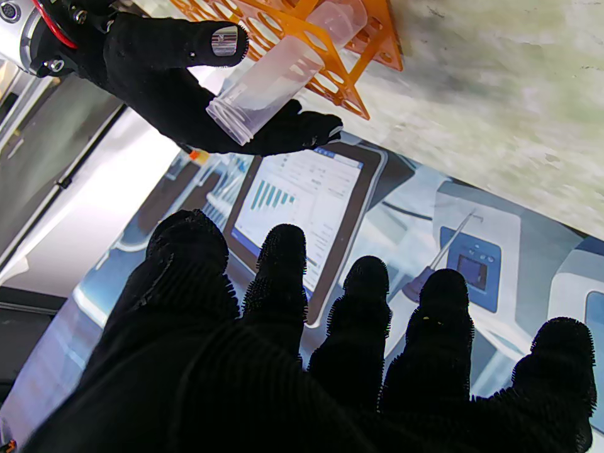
Does the spot at pixel column 548, row 42 appear deeper in the image than the tube at column 263, row 88?
nope
Farther one, the spot at pixel column 500, row 56 or the spot at pixel column 596, row 203?
the spot at pixel column 596, row 203
Estimate depth: the spot at pixel column 267, row 100.
21.3 cm
